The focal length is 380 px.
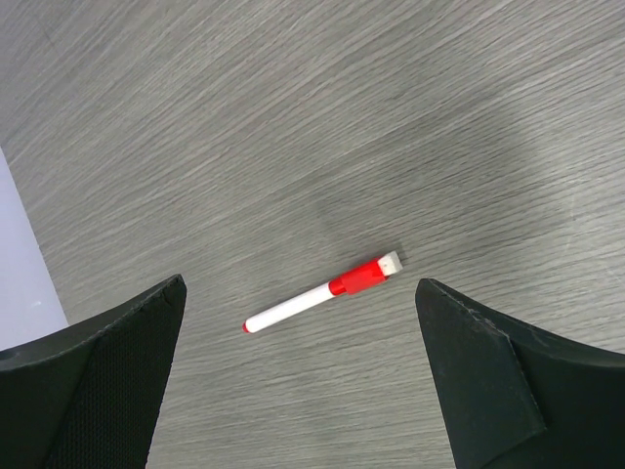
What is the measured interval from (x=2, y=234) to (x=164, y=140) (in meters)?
0.211

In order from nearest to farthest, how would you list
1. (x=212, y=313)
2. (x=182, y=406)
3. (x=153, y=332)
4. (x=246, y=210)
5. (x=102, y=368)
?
1. (x=102, y=368)
2. (x=153, y=332)
3. (x=246, y=210)
4. (x=212, y=313)
5. (x=182, y=406)

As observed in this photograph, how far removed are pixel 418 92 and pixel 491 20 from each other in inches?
1.64

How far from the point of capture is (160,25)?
0.247 m

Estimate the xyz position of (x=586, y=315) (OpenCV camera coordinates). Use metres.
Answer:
(0.121, 0.035, 0.169)

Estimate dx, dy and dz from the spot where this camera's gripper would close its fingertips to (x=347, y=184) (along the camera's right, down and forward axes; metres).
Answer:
(0.022, -0.047, 0.059)

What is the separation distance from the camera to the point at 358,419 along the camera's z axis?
0.750ft

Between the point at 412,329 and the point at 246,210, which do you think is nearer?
the point at 412,329

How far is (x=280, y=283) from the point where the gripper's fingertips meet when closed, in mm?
91

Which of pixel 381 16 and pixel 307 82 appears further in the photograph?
pixel 307 82

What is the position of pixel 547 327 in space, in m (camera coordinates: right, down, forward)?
(0.109, 0.042, 0.176)

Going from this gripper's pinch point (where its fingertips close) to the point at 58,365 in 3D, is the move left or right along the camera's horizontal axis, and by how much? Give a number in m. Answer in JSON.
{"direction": "left", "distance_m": 0.045}

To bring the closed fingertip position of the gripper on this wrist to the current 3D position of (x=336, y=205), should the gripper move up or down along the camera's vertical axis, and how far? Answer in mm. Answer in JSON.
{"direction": "up", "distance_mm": 35}

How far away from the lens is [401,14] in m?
0.183

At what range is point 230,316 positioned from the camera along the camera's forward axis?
26.0cm

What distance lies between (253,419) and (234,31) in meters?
0.252

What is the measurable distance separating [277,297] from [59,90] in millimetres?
245

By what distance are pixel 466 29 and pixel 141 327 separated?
18.0 cm

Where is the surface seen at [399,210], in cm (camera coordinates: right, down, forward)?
(4.5, -1.3, 19.8)

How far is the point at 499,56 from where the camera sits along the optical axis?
0.168m

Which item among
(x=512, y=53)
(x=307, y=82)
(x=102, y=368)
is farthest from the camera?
(x=307, y=82)

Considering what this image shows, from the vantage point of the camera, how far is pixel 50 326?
1.151ft

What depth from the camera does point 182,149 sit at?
0.256 m

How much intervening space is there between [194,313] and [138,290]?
0.058 metres

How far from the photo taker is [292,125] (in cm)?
21.7

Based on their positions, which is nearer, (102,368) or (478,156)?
(102,368)

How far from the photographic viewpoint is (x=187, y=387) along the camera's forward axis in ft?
0.952
